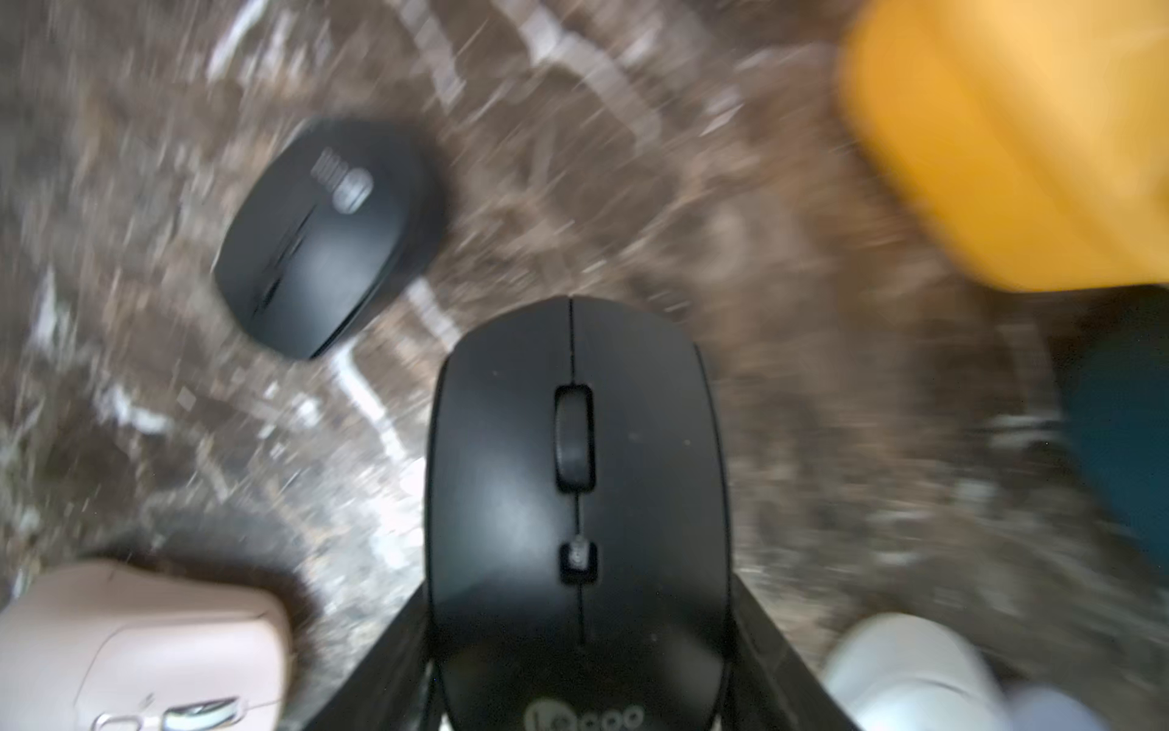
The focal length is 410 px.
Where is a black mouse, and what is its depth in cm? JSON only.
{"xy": [338, 226], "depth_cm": 14.4}
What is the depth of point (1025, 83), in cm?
12.0
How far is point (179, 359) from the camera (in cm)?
16.8
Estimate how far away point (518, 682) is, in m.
0.065
